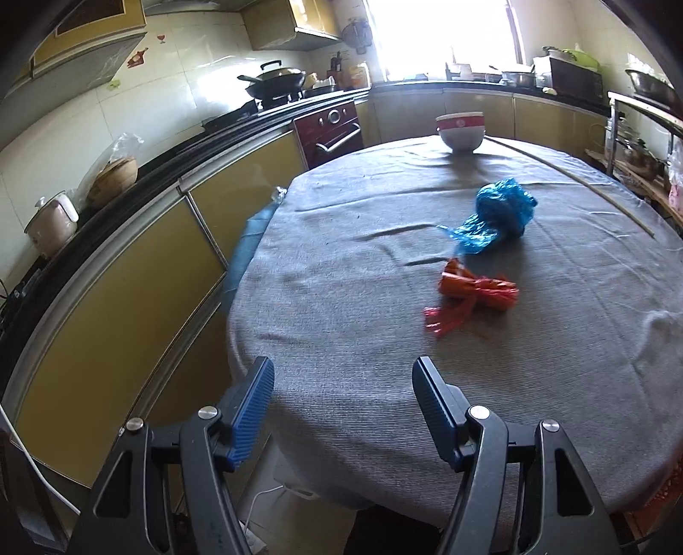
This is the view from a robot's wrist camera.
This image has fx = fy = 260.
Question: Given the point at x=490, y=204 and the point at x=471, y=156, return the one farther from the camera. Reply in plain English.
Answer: Between the point at x=490, y=204 and the point at x=471, y=156, the more distant from the lens is the point at x=471, y=156.

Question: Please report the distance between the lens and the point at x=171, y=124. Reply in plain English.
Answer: From the look of it, the point at x=171, y=124 is 73.5 centimeters from the camera.

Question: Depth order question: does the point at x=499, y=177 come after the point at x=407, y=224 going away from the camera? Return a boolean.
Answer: true

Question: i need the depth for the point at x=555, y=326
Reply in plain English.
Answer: From the look of it, the point at x=555, y=326 is 16.9 centimeters from the camera.

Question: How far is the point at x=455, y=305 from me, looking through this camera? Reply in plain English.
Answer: The point at x=455, y=305 appears at a camera distance of 21.3 centimeters.

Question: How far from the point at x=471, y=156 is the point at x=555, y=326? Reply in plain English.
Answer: A string stretched from the point at x=555, y=326 to the point at x=471, y=156 would measure 46.6 centimeters.

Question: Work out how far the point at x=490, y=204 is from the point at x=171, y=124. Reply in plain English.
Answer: The segment joining the point at x=490, y=204 and the point at x=171, y=124 has a length of 115.5 centimeters.

